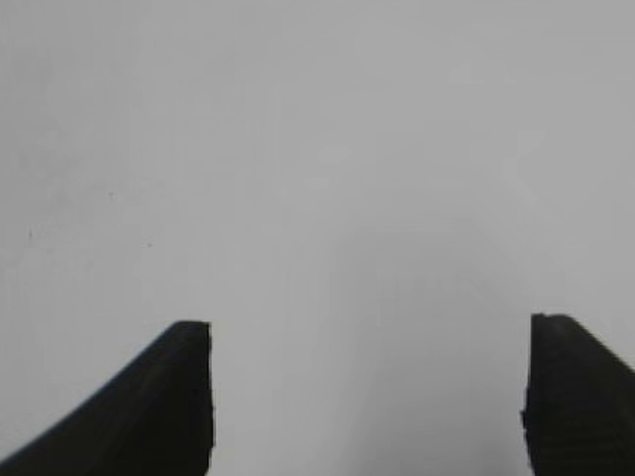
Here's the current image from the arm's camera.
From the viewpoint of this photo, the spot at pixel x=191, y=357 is 11 cm away.
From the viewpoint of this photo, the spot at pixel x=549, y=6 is 52 cm away.
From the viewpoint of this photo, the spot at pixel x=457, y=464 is 34 cm away.
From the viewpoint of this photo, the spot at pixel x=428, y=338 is 37 cm away.
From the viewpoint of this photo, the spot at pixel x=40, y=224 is 43 cm away.
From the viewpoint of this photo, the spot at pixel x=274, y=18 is 53 cm away.
